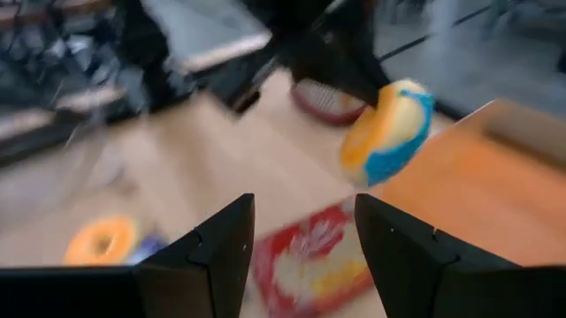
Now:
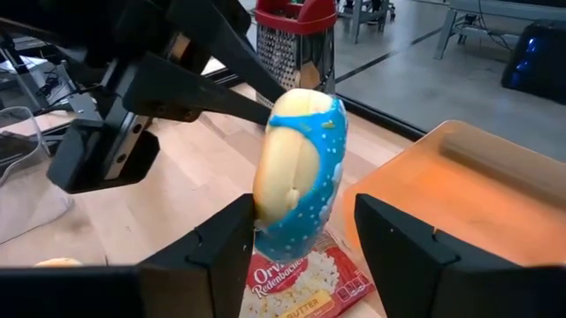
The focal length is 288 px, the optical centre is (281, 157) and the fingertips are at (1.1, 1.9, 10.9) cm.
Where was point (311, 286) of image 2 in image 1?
[345, 258]
